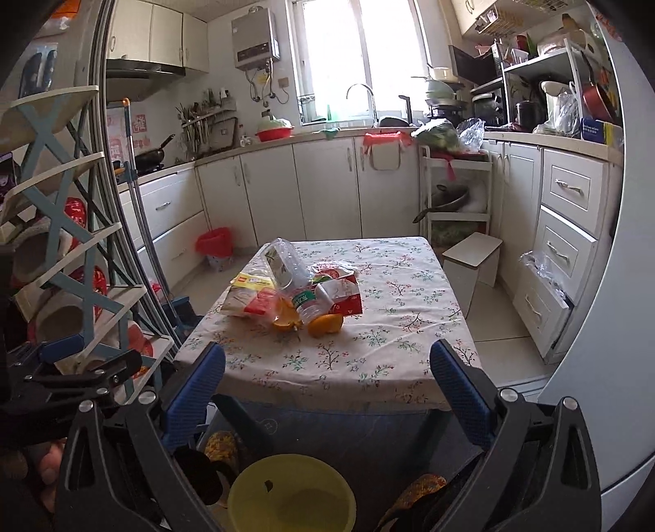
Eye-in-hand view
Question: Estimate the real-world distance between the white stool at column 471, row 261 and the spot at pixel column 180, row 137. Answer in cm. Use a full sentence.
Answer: The 3D distance between the white stool at column 471, row 261 and the spot at pixel column 180, row 137 comes to 237 centimeters.

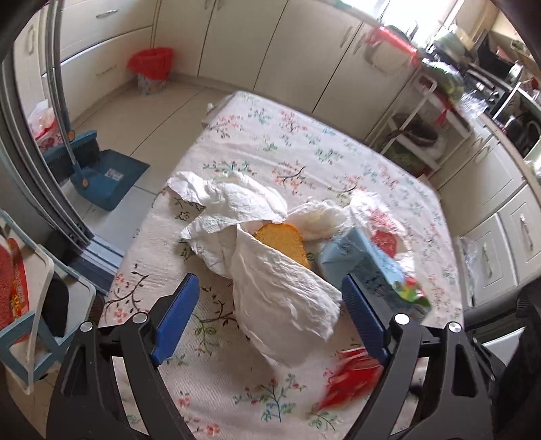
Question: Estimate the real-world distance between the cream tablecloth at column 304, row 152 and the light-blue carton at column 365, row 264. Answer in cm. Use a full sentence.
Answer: The 3D distance between the cream tablecloth at column 304, row 152 and the light-blue carton at column 365, row 264 comes to 18 centimeters.

